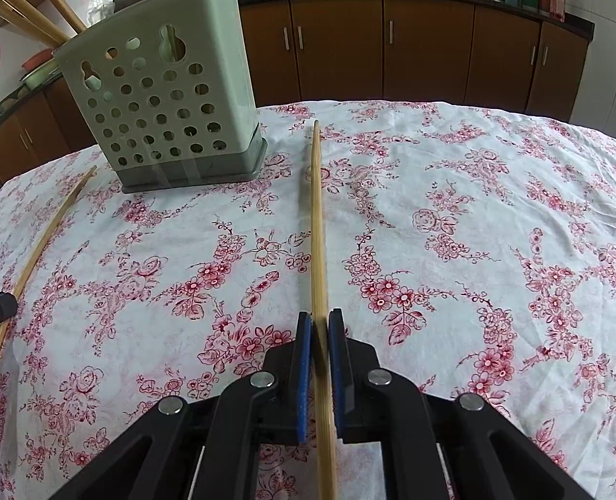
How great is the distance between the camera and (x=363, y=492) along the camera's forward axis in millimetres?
77

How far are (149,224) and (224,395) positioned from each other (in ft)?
0.485

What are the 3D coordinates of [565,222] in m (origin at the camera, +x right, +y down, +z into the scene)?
(0.174, -0.019, 0.145)

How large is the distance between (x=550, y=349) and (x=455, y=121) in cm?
21.6

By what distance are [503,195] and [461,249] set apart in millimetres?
65

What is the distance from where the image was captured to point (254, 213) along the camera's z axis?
0.565ft

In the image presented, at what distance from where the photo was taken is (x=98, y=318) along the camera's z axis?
5.25 inches

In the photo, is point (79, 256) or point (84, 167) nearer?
point (79, 256)

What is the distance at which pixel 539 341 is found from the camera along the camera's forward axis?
0.101 meters

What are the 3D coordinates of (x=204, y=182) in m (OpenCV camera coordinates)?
(-0.073, -0.047, 0.197)

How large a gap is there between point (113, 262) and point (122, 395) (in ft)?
0.287

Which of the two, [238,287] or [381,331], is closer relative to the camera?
[381,331]

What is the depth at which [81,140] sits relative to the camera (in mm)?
1254

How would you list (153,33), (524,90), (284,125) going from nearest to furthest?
(153,33) → (284,125) → (524,90)

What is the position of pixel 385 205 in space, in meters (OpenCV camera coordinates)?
(0.045, -0.026, 0.167)

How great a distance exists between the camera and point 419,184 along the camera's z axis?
17.7 centimetres

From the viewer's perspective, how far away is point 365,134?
0.715 feet

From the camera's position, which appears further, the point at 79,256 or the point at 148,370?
the point at 79,256

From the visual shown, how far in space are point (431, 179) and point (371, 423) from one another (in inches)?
6.32

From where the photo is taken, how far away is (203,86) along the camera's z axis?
0.144 metres

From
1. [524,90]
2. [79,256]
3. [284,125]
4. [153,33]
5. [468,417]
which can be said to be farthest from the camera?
[524,90]

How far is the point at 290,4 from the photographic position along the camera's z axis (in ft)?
2.728

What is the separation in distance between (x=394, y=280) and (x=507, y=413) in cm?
8.0
